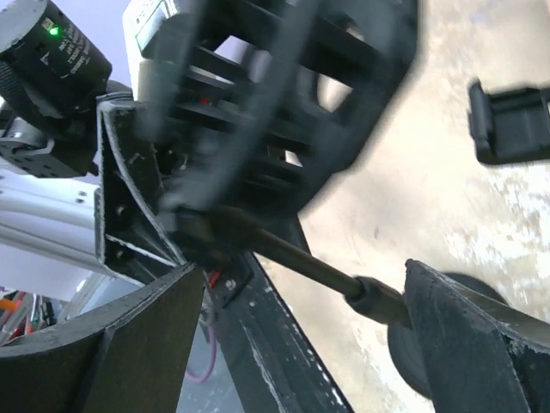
Which is more close to camera, the spot at pixel column 97, row 78 or the spot at pixel column 11, row 181? Answer: the spot at pixel column 97, row 78
What's the z-distance of the spot at pixel column 489, row 120 from the camera? Roughly is fine. Answer: 199 millimeters
Judging by depth only, is the spot at pixel column 473, row 219 nearer to the viewer than the spot at pixel column 5, row 40? (yes/no) Answer: no
Guess how far the spot at pixel column 505, row 313 is from the lens. Roughly is fine. Answer: 81 millimeters
Can you estimate how far the spot at pixel column 11, row 181 is from the spot at pixel column 5, row 40? Roughly is fine. Answer: 303 millimeters
